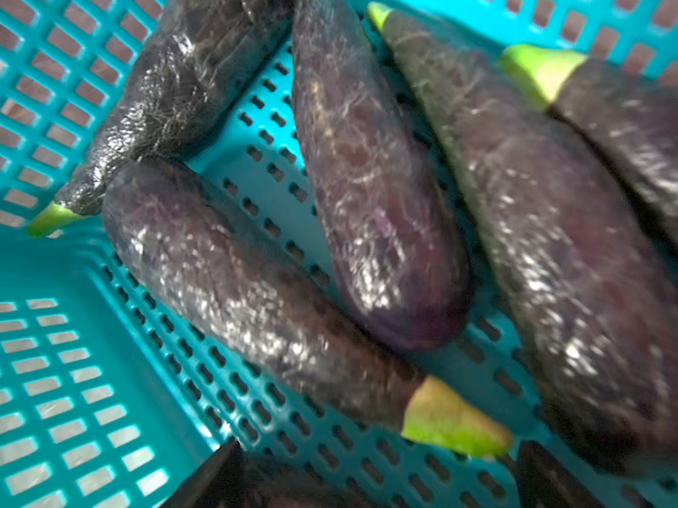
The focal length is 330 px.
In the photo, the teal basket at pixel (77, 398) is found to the left of the gripper.
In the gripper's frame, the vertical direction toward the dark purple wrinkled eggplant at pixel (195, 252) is up.
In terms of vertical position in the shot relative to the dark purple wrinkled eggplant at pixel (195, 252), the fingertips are further down.
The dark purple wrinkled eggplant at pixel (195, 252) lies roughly 3 inches from the fingertips.
